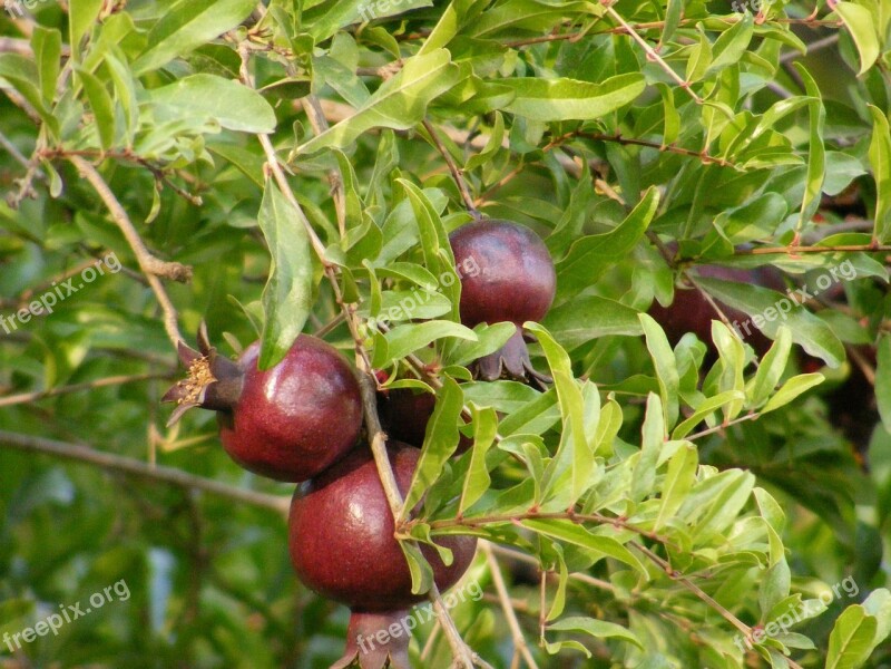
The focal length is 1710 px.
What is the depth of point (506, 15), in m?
0.667
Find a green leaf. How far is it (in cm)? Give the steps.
Pixel: (284, 277)
Edges: (277, 187), (280, 361)
Apparent span = √((280 - 277)² + (361 - 187)²) = 174 px
Physical span ≈ 6.1 cm
Depth = focal length · physical span / apparent span = 1710 · 6.1 / 174 = 59.9 cm
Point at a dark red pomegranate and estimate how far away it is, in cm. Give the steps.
Pixel: (275, 405)
Edges: (179, 383), (360, 427)
Apparent span = √((360 - 179)² + (427 - 383)²) = 186 px
Physical span ≈ 6.7 cm
Depth = focal length · physical span / apparent span = 1710 · 6.7 / 186 = 61.6 cm
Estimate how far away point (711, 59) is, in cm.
65.0
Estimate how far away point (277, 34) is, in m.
0.644
